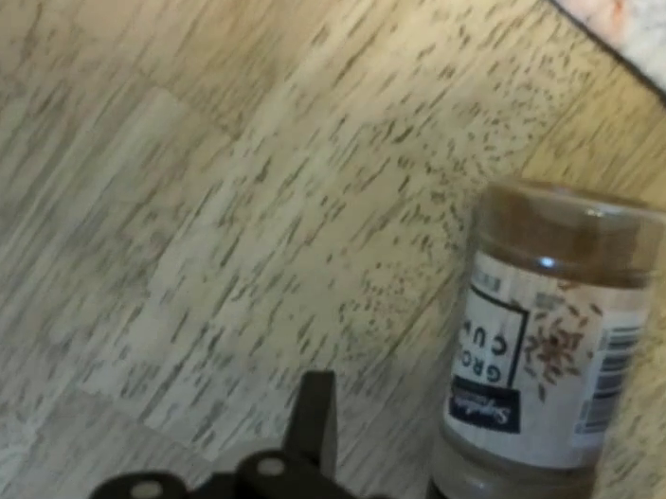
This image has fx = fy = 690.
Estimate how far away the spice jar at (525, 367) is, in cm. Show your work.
Actual size ≈ 4.3 cm
Opposite edges: (454, 353), (622, 388)
Apparent size = √((622 − 454)² + (388 − 353)²) = 172 px
Depth = focal length × actual size / apparent size = 690 × 4.3 / 172 = 17.2 cm
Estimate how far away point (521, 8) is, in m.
0.176
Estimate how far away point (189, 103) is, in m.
0.176
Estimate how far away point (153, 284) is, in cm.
19.1
